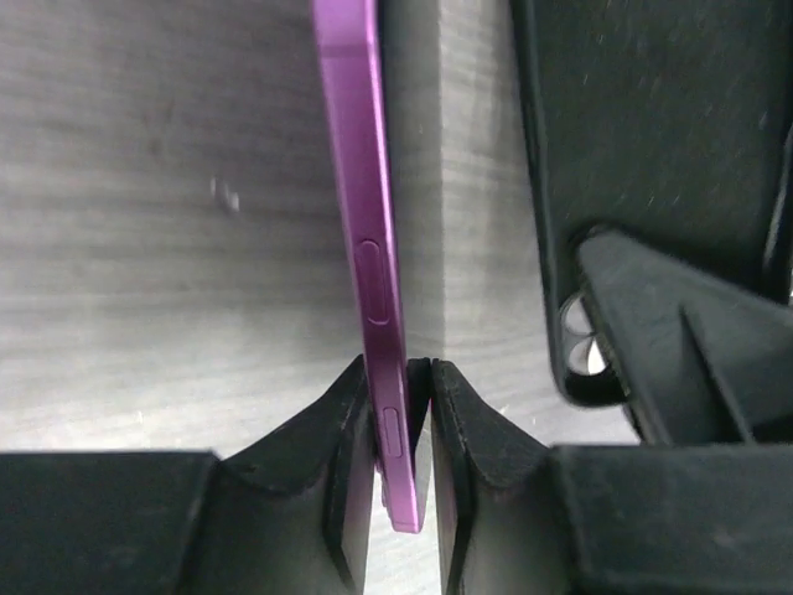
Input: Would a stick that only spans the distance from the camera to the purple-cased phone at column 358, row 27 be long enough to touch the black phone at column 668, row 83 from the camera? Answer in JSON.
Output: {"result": "no"}
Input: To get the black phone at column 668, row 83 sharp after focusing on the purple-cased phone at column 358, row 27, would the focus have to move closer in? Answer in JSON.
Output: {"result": "no"}
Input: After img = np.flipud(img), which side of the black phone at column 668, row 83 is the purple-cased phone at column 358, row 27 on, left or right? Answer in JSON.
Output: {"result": "left"}
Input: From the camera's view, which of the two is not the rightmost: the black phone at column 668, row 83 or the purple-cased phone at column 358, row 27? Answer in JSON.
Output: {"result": "the purple-cased phone"}
